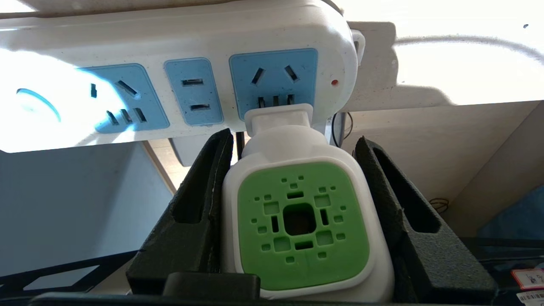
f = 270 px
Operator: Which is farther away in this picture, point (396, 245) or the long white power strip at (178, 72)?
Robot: long white power strip at (178, 72)
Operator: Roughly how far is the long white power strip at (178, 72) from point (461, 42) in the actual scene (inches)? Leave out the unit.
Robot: 6.1
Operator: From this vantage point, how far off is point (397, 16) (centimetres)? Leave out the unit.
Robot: 14.0
